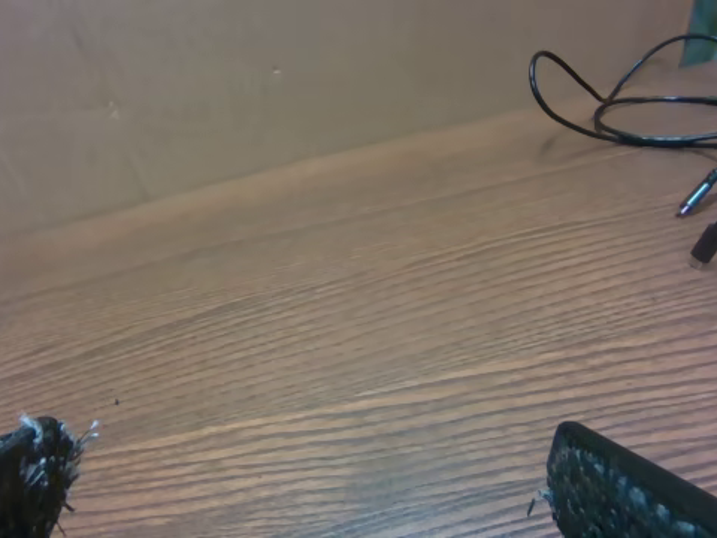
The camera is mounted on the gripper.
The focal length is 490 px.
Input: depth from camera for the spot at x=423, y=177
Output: 50.3 cm.
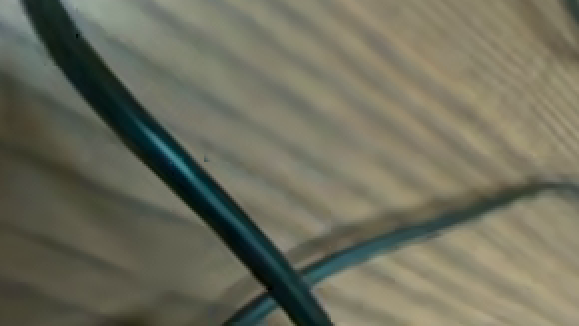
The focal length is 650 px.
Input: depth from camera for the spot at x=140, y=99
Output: 12.3 cm.
